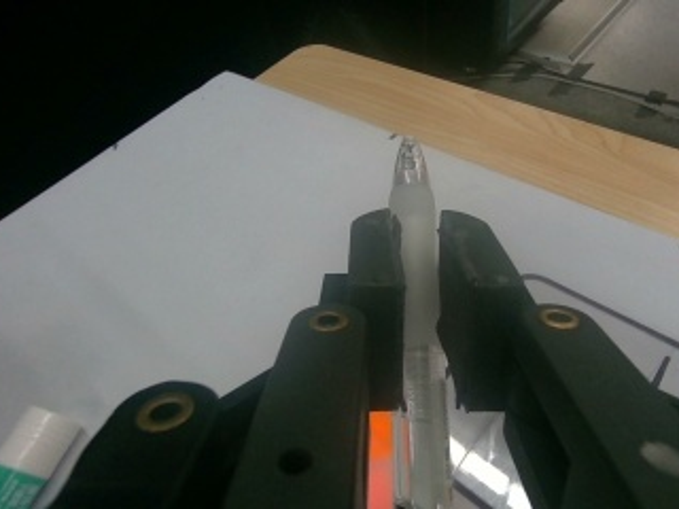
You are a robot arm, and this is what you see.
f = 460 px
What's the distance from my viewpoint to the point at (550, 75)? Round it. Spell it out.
one hundred forty-five centimetres
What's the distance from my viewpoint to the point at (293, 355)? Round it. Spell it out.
seven centimetres
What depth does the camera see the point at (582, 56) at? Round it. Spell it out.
one hundred forty-nine centimetres
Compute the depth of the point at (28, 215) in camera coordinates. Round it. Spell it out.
thirty-seven centimetres
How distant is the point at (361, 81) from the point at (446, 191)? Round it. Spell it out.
nineteen centimetres
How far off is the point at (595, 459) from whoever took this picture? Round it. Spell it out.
five centimetres
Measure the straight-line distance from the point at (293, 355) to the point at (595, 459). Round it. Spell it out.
four centimetres
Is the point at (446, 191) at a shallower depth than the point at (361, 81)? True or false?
true
